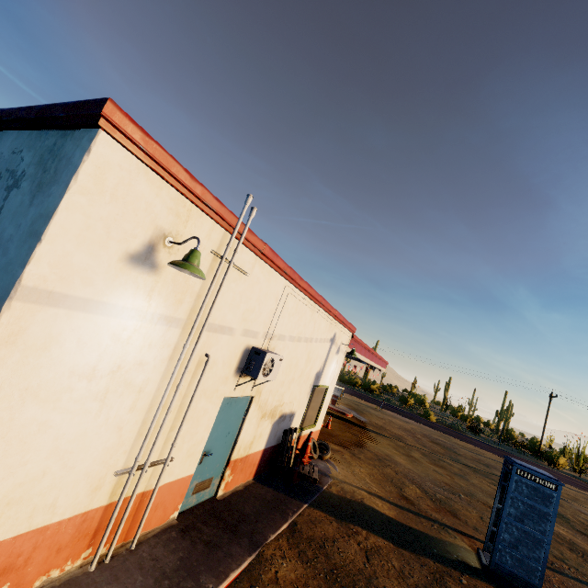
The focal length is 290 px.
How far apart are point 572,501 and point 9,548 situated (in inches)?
1099

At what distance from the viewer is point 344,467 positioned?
428 inches

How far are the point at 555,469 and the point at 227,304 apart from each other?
44.9 meters

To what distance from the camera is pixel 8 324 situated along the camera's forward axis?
252 cm

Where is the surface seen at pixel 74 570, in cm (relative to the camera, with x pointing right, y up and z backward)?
(-274, -345, -368)

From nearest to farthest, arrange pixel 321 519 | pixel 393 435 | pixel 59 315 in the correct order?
pixel 59 315
pixel 321 519
pixel 393 435

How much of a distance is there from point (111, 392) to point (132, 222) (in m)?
2.02

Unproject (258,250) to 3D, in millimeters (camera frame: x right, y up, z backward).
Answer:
(-625, 771, -5195)

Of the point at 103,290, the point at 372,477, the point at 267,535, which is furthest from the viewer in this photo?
the point at 372,477

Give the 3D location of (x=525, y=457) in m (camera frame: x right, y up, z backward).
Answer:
(26.48, -18.69, -33.69)

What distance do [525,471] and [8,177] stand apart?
11404 millimetres

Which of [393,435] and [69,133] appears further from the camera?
[393,435]

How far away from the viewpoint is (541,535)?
6.93 metres

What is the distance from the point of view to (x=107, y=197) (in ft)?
9.66

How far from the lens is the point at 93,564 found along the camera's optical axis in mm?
3750

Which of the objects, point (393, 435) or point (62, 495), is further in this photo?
point (393, 435)

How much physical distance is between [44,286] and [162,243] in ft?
4.12

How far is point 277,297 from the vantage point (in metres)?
6.30

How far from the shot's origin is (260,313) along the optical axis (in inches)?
231

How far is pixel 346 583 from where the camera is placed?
5.18 metres

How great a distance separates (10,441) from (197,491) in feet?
12.8

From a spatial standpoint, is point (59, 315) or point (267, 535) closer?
point (59, 315)

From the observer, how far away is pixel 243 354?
18.7 ft
